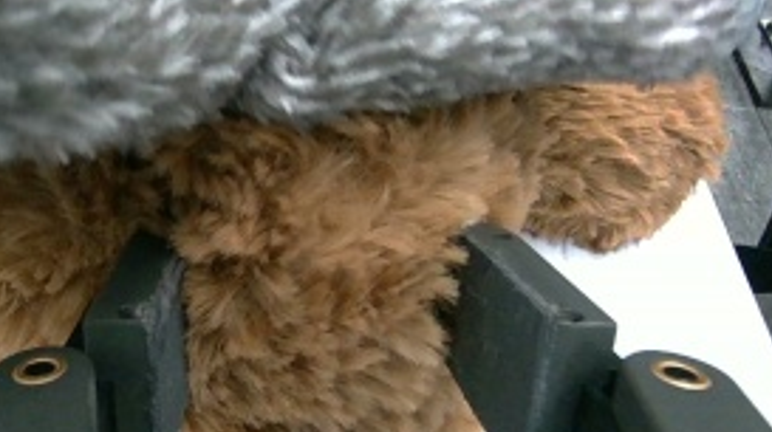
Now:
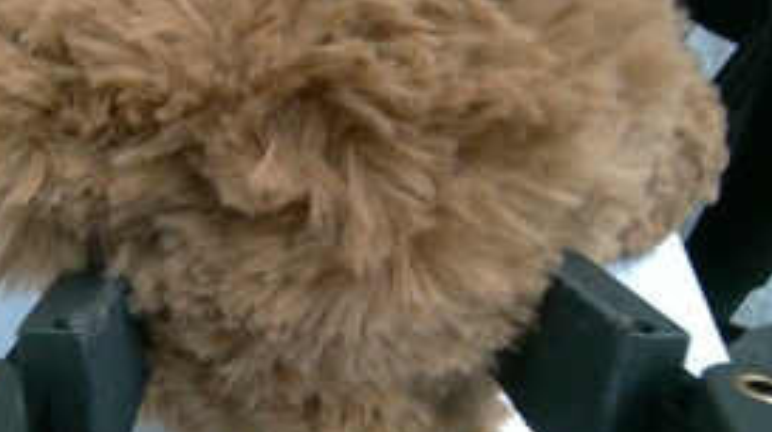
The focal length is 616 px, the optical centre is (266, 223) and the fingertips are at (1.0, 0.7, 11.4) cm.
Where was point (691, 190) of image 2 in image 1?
[691, 178]
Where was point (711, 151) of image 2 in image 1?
[708, 142]
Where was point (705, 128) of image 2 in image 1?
[700, 124]
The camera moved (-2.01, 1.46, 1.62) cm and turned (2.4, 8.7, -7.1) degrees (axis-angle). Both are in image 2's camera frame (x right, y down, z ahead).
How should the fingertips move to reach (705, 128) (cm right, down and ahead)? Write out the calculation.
In image 1: (700, 124)
Lens distortion: small
With the camera's turn undone = (700, 124) rotated by (-2.4, -8.7, 7.1) degrees = (578, 202)
Shift in x = 578 − 705 = -127 px
Pixels from centre = 578 − 266 = 312 px
Depth = (focal length × move right − pixels from centre × move ahead) ÷ shift = (616 × (-2.01) − 312 × 1.62) ÷ (-127) = (-1238.16 − 505.44) ÷ (-127) = -1743.6 ÷ (-127) = 13.7 cm
Right of the camera = (x − centre x) × depth ÷ focal length = (705 − 266) × 13.7 ÷ 616 = 9.8 cm
Down from the camera = (y − centre y) × depth ÷ focal length = (128 − 223) × 13.7 ÷ 616 = -2.1 cm
From the fingertips = (right, down, depth) − fingertips = (9.8, -2.1, 13.7) − (1.0, 0.7, 11.4) = (8.8, -2.8, 2.3) cm
Would the fingertips close on that exact spot? no
